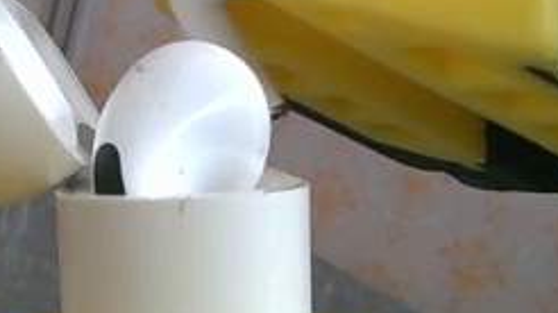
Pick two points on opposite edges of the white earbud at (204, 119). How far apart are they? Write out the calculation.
Physical size ~ 1.5 cm
Opposite edges: (100, 119), (268, 119)
Size in the image = 268 - 100 = 168 px
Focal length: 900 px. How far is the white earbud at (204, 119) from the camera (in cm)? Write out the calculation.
Distance from the camera = focal length * physical size / size in the image = 900 * 1.5 / 168 = 8.0 cm
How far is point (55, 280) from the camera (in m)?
0.65
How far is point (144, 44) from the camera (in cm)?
93.1
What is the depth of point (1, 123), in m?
0.08
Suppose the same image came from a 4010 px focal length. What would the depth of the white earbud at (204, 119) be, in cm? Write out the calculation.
Distance from the camera = focal length * physical size / size in the image = 4010 * 1.5 / 168 = 35.8 cm
